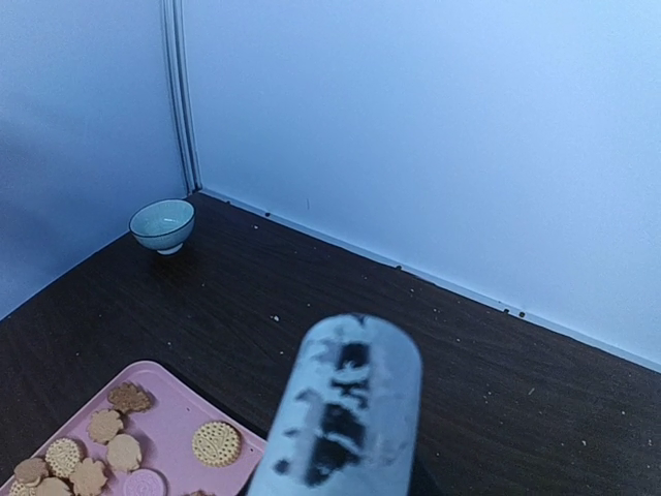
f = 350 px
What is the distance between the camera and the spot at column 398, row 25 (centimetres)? 37.3 centimetres
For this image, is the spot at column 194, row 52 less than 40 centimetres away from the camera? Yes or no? No
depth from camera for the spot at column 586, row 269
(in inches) 15.3 inches
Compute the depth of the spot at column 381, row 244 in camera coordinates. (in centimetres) 56.1 centimetres
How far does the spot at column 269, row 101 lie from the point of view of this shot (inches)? 21.0 inches
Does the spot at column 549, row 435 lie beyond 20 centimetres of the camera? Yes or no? Yes
